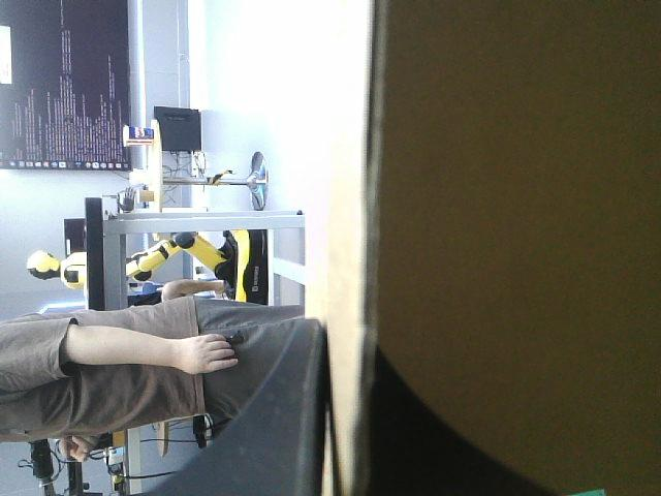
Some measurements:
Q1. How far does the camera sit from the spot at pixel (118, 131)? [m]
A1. about 4.704 meters

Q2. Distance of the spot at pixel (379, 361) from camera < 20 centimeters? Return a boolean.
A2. true

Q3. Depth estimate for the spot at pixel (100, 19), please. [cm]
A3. about 456.5 centimeters

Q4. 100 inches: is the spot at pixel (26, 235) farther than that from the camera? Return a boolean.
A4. true

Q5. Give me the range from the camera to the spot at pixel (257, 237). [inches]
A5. about 143.2 inches

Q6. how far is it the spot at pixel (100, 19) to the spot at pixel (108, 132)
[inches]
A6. about 39.0 inches

